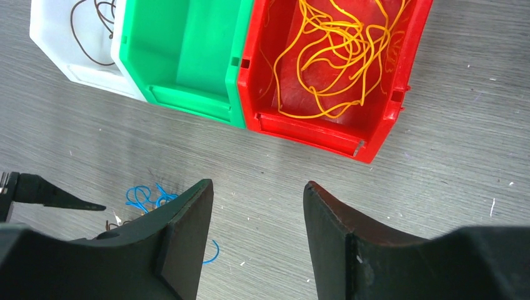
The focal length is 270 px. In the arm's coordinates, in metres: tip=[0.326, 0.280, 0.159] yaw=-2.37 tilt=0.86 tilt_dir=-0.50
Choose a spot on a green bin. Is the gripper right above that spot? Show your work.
Green bin: at (184, 34)
Going straight down, the gripper lands at: (302, 161)
Gap right in the image ≈ -0.133 m
Gap up in the image ≈ 0.143 m
Image right, in the arm's axes = (cos(yaw), sin(yaw)) = (cos(-2.37), sin(-2.37)) = (-0.717, -0.697)
Image up, in the arm's axes = (-sin(yaw), cos(yaw)) = (0.697, -0.717)
Move = gap right × image right + gap up × image up = -0.133 × (-0.717, -0.697) + 0.143 × (0.697, -0.717) = (0.195, -0.010) m
Target = tip + move = (0.326, 0.280) + (0.195, -0.010) = (0.521, 0.270) m
Length of the move = √(0.195² + (-0.010)²) = 0.195 m
Lined up (within 0.02 m)? 0.195 ≥ 0.02, so no
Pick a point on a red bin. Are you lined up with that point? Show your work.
Red bin: at (350, 135)
Going straight down, the gripper lands at: (302, 161)
Gap right in the image ≈ 0.048 m
Gap up in the image ≈ 0.027 m
Image right, in the arm's axes = (cos(yaw), sin(yaw)) = (cos(-2.37), sin(-2.37)) = (-0.717, -0.697)
Image up, in the arm's axes = (-sin(yaw), cos(yaw)) = (0.697, -0.717)
Move = gap right × image right + gap up × image up = 0.048 × (-0.717, -0.697) + 0.027 × (0.697, -0.717) = (-0.016, -0.053) m
Target = tip + move = (0.326, 0.280) + (-0.016, -0.053) = (0.310, 0.227) m
Length of the move = √((-0.016)² + (-0.053)²) = 0.055 m
Lined up (within 0.02 m)? 0.055 ≥ 0.02, so no
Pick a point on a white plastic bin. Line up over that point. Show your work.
White plastic bin: at (50, 27)
Going straight down, the gripper lands at: (302, 161)
Gap right in the image ≈ -0.258 m
Gap up in the image ≈ 0.144 m
Image right, in the arm's axes = (cos(yaw), sin(yaw)) = (cos(-2.37), sin(-2.37)) = (-0.717, -0.697)
Image up, in the arm's axes = (-sin(yaw), cos(yaw)) = (0.697, -0.717)
Move = gap right × image right + gap up × image up = -0.258 × (-0.717, -0.697) + 0.144 × (0.697, -0.717) = (0.285, 0.077) m
Target = tip + move = (0.326, 0.280) + (0.285, 0.077) = (0.611, 0.357) m
Length of the move = √(0.285² + 0.077²) = 0.295 m
Lined up already (within 0.02 m)? 0.295 ≥ 0.02, so no
